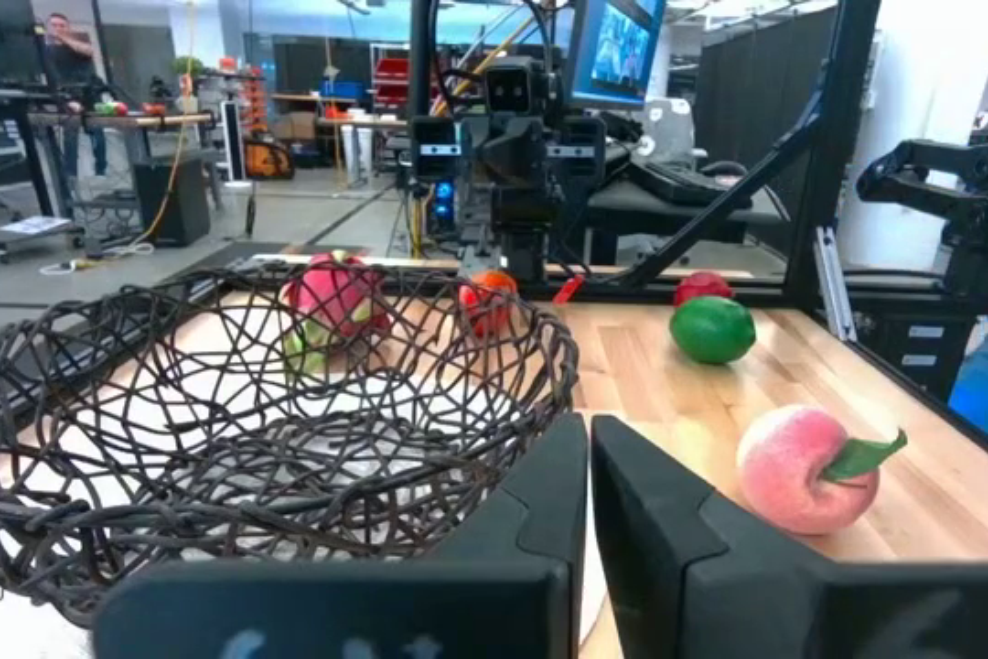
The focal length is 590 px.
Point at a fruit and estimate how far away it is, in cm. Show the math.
Location: (710, 323)
Opposite edges: (670, 330), (754, 330)
Span in pixels = 754 - 670 = 84 px
Physical span ≈ 6.7 cm
Distance from the camera = focal length × physical span / span in pixels = 590 × 6.7 / 84 = 47.1 cm
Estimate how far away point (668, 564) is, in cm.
6.4
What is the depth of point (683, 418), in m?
0.40
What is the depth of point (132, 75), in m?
3.62
